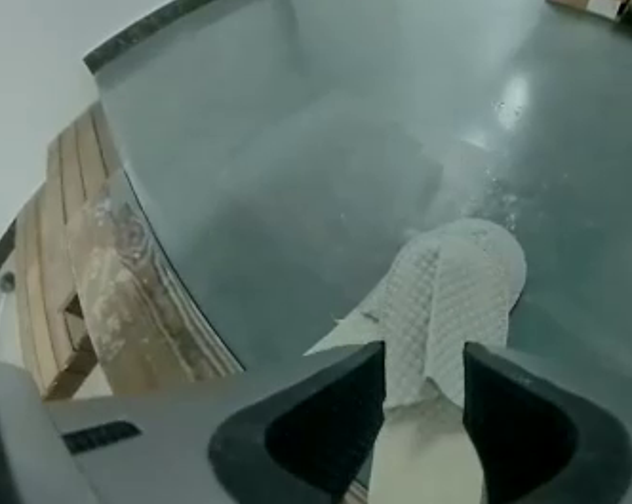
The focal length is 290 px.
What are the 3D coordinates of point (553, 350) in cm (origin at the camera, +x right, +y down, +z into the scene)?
(20.8, 10.4, 20.3)

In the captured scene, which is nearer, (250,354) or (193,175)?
(250,354)

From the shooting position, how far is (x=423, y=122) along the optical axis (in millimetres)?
378

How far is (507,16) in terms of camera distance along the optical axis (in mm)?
492

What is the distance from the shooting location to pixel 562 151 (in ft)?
0.92

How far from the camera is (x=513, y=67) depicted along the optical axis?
0.39m

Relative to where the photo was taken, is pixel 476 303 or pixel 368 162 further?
pixel 368 162

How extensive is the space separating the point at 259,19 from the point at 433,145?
83.5 centimetres

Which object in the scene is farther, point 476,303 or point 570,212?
point 570,212

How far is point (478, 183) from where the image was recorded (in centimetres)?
30.3

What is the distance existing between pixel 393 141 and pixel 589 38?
66.8 centimetres

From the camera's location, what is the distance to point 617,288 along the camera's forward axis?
0.19 m

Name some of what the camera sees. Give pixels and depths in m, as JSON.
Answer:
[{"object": "pale quilted slipper", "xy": [450, 286], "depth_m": 0.184}]

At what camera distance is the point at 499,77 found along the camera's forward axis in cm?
38.3

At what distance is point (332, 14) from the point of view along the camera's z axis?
685mm

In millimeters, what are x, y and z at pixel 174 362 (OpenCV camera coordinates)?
(-166, 126, 335)

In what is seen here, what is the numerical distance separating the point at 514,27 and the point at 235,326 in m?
0.85

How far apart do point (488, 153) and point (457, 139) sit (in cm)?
4.9
